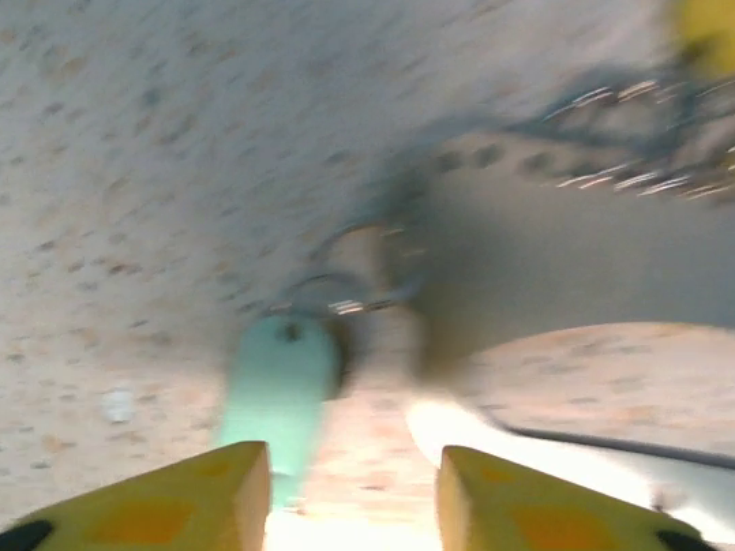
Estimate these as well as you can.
> Camera-to-pale mint tag near 280,388 range? No need to be exact. Tell me briefly.
Maybe 5 in.
> How far away from the viewer does the spot at pixel 237,66 sit? No need to be exact. Tell me briefly.
It's 5 in away.
> The spot at pixel 270,433 — depth? No need to be exact. Tell me briefly.
Depth: 5 in.
> How far do you reckon the pale mint tag near 280,388 is from the spot at pixel 237,66? No need to be exact. Tell me briefly.
Estimated: 3 in.
